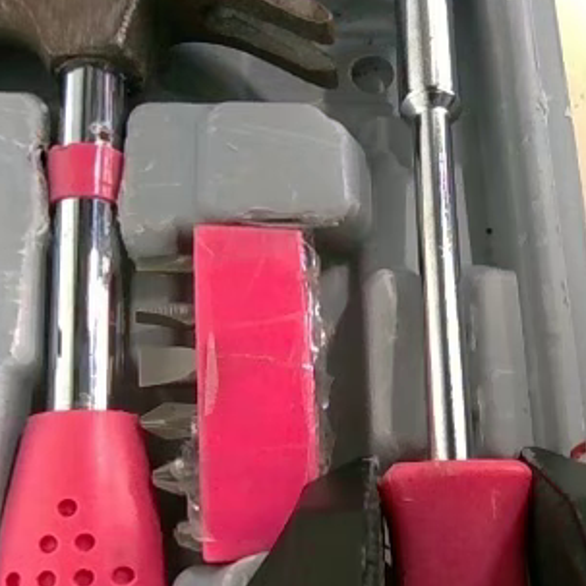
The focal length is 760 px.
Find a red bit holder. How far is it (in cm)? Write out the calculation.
Position in the image: (254, 391)
Edge pixels: (197, 394), (317, 390)
Span in the image = √((317 − 197)² + (394 − 390)²) = 120 px
Physical span ≈ 1.5 cm
Distance = focal length × physical span ÷ span in the image = 760 × 1.5 ÷ 120 = 9.5 cm
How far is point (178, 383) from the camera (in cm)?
10.6
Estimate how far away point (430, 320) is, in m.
0.103
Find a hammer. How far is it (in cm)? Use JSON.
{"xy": [78, 380], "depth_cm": 9.9}
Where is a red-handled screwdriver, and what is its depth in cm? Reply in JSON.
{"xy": [424, 229], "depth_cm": 10.6}
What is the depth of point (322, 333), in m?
0.107
